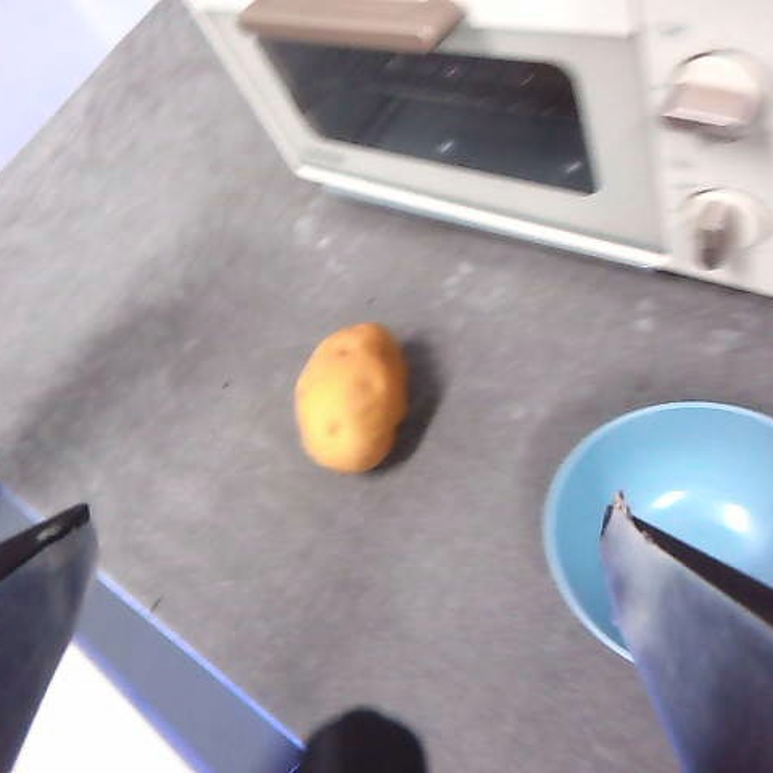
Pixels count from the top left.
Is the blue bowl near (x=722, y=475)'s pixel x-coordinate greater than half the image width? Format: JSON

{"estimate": "yes"}

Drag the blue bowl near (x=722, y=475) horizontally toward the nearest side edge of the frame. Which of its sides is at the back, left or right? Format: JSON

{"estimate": "left"}

